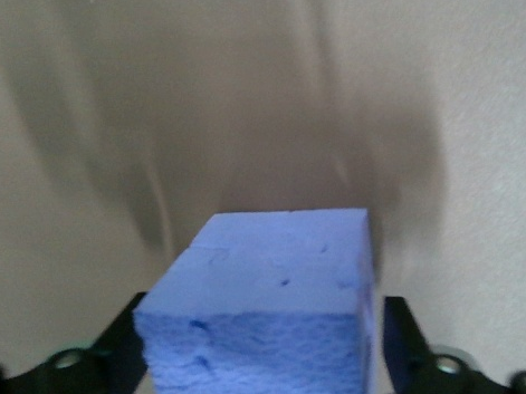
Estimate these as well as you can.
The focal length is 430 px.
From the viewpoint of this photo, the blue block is 10 cm away.
